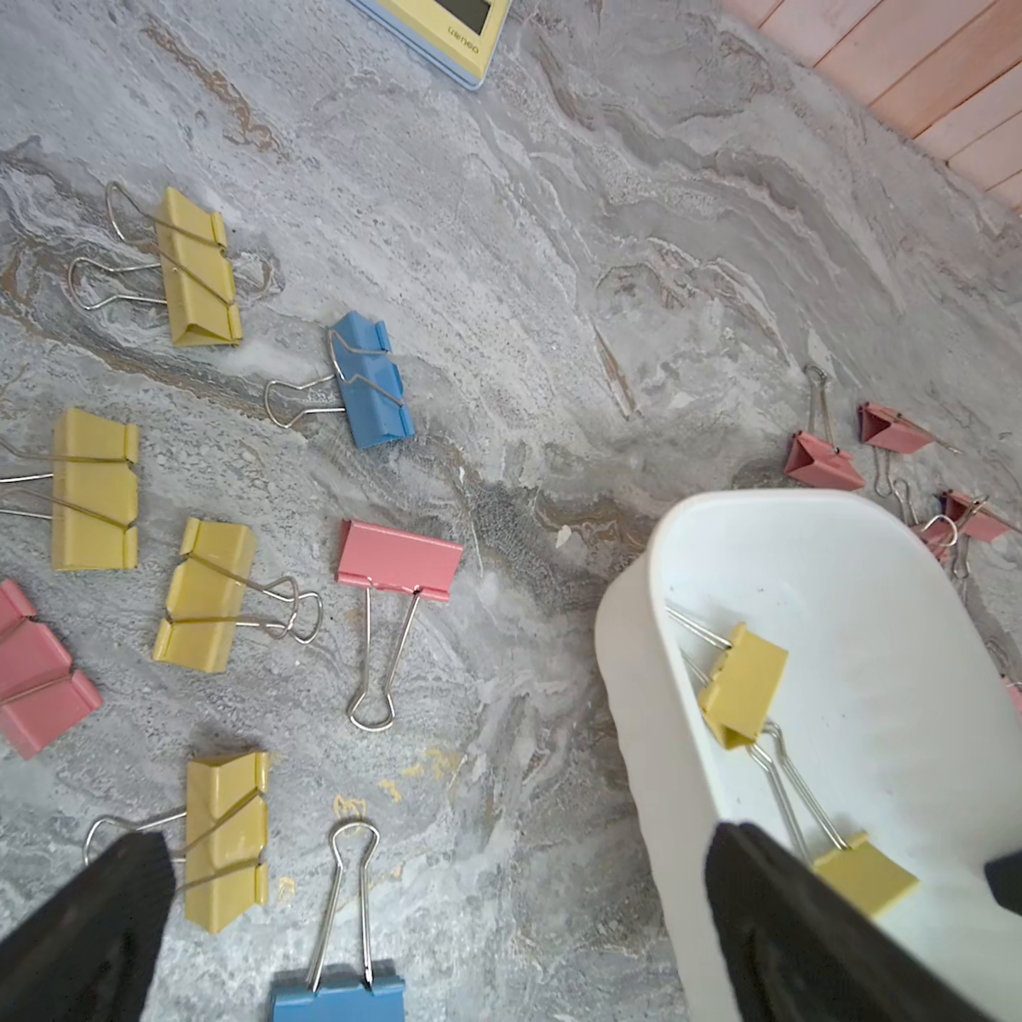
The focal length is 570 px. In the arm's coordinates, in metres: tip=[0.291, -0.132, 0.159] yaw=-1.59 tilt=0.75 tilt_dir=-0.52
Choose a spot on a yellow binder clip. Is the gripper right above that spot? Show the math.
Yellow binder clip: at (92, 498)
Where the gripper would land: (290, 721)
Error right in the image ≈ -0.071 m
Error up in the image ≈ 0.076 m
Image right, in the arm's axes = (cos(yaw), sin(yaw)) = (cos(-1.59), sin(-1.59)) = (-0.019, -1.000)
Image up, in the arm's axes = (-sin(yaw), cos(yaw)) = (1.000, -0.019)
Move = error right × image right + error up × image up = -0.071 × (-0.019, -1.000) + 0.076 × (1.000, -0.019) = (0.077, 0.070) m
Goal = tip + move = (0.291, -0.132) + (0.077, 0.070) = (0.368, -0.062) m
Distance to move = √(0.077² + 0.070²) = 0.104 m
Lined up (within 0.02 m)? 0.104 ≥ 0.02, so no
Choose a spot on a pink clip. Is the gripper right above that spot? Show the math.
Pink clip: at (30, 657)
Where the gripper would land: (290, 721)
Error right in the image ≈ -0.086 m
Error up in the image ≈ 0.026 m
Image right, in the arm's axes = (cos(yaw), sin(yaw)) = (cos(-1.59), sin(-1.59)) = (-0.019, -1.000)
Image up, in the arm's axes = (-sin(yaw), cos(yaw)) = (1.000, -0.019)
Move = error right × image right + error up × image up = -0.086 × (-0.019, -1.000) + 0.026 × (1.000, -0.019) = (0.028, 0.086) m
Goal = tip + move = (0.291, -0.132) + (0.028, 0.086) = (0.319, -0.046) m
Distance to move = √(0.028² + 0.086²) = 0.090 m
Lined up (within 0.02 m)? 0.090 ≥ 0.02, so no
